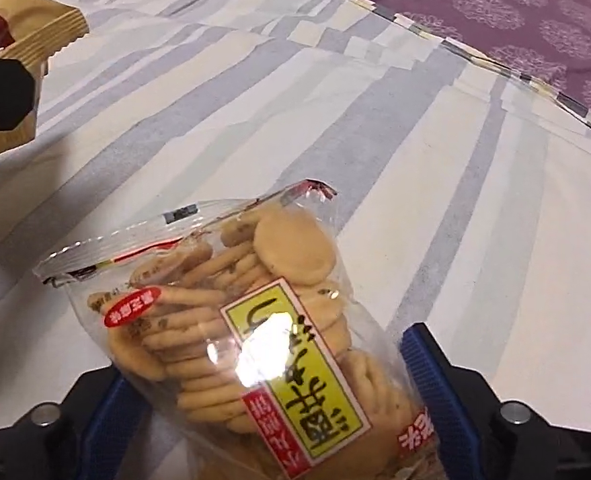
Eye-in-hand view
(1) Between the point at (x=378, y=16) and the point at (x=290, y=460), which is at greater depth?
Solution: The point at (x=378, y=16).
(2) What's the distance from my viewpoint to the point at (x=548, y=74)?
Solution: 33.6 centimeters.
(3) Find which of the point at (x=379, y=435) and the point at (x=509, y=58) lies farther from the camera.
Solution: The point at (x=509, y=58).
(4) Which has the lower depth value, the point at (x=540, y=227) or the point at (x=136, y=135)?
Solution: The point at (x=540, y=227).
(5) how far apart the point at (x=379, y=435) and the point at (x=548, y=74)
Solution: 40.5 centimeters.
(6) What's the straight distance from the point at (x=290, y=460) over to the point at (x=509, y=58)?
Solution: 42.7 centimeters.
